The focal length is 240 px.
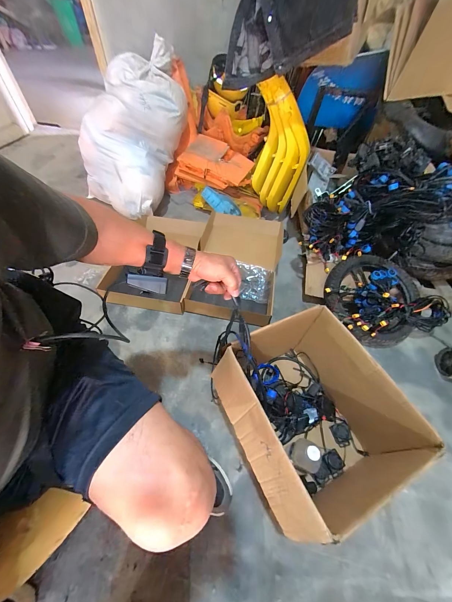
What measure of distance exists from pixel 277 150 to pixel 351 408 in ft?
3.895

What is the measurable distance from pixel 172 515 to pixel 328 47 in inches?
51.67

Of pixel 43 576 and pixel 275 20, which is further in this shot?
pixel 275 20

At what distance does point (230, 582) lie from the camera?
21.76 inches

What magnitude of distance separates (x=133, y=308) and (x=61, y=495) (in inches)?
25.46

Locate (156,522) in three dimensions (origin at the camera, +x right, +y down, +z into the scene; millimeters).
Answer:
(-78, 249, 269)

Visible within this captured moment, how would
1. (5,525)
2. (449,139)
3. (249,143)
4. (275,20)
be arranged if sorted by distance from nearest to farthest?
(5,525) < (275,20) < (449,139) < (249,143)

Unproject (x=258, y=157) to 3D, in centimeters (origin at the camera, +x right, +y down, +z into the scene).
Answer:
(17.5, -77.0, 124.7)

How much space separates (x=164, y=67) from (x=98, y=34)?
72.6cm

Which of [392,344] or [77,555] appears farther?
[392,344]

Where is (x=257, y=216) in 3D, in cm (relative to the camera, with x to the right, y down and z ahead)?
(16.8, -45.7, 126.0)

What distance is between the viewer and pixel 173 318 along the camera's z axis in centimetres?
96.6

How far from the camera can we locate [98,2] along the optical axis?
130.1 cm

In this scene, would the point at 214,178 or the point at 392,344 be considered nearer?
the point at 392,344

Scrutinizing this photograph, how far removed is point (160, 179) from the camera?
1.234 m

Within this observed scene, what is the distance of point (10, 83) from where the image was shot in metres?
1.618

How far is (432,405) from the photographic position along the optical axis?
0.804 meters

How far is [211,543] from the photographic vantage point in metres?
0.594

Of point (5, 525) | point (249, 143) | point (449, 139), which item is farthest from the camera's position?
point (249, 143)

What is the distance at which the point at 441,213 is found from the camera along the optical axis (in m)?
0.803

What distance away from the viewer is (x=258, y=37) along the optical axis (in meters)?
0.826

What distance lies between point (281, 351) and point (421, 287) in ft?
2.278

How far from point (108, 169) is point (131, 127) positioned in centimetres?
22.4
